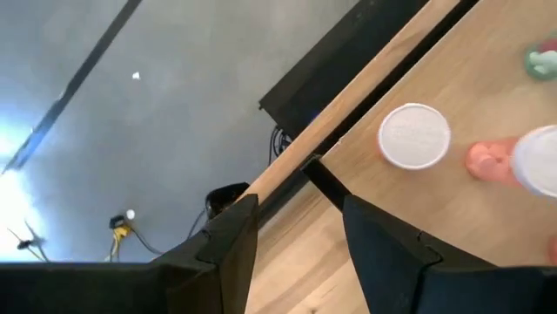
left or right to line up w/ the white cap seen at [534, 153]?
right
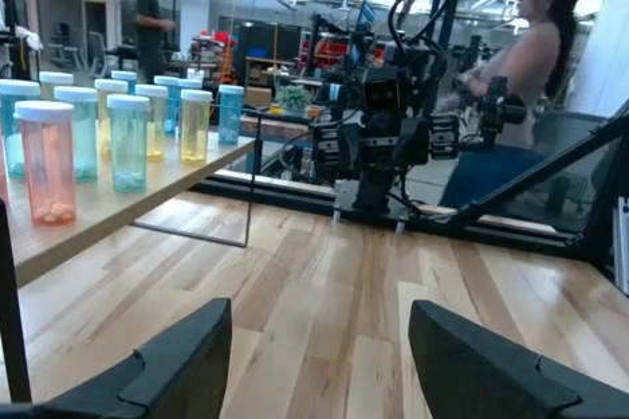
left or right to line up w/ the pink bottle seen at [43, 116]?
left
